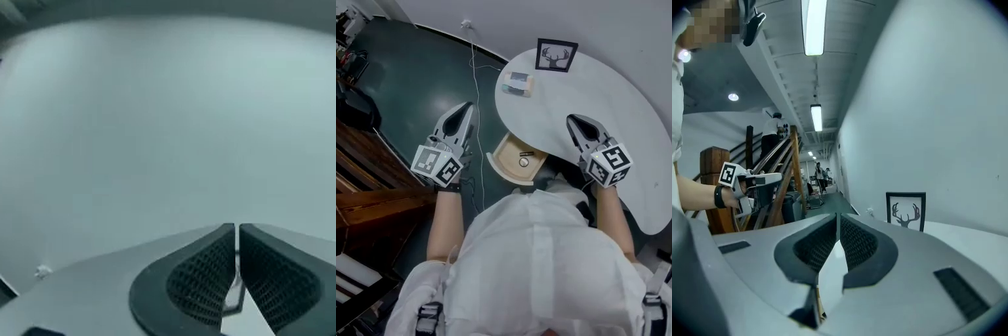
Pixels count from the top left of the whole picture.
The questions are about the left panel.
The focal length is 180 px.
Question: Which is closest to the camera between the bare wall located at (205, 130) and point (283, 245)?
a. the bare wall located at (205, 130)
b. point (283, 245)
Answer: b

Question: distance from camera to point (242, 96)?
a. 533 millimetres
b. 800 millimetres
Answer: b

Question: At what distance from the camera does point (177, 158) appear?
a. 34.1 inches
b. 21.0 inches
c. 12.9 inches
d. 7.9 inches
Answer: a

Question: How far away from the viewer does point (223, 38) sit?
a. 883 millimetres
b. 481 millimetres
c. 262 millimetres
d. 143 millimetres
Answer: a

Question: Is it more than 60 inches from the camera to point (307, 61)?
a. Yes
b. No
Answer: b

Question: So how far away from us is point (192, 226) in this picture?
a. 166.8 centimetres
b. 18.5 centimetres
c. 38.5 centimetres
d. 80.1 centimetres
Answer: d

